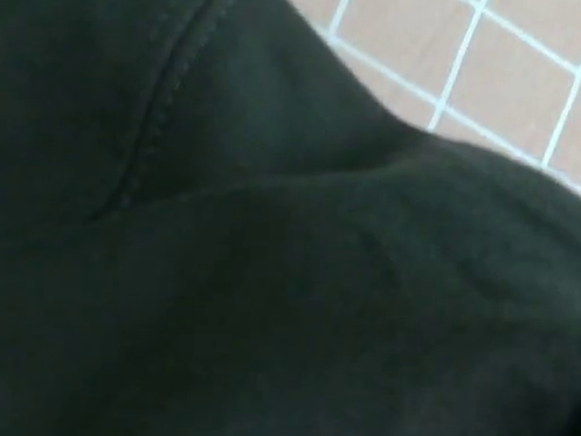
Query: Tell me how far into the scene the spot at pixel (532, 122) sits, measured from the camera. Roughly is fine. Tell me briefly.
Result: The camera is separated from the spot at pixel (532, 122) by 40cm.
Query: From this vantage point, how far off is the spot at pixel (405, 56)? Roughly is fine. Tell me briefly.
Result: From the viewpoint of this photo, the spot at pixel (405, 56) is 38cm away.
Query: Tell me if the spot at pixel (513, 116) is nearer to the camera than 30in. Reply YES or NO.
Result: YES
